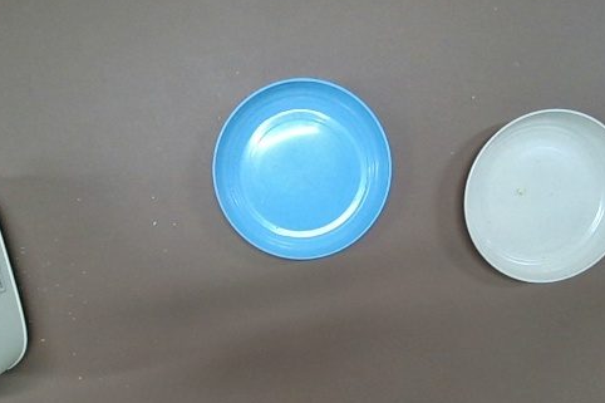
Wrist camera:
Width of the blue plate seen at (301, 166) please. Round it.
20 cm
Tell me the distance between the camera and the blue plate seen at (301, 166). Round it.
55 cm
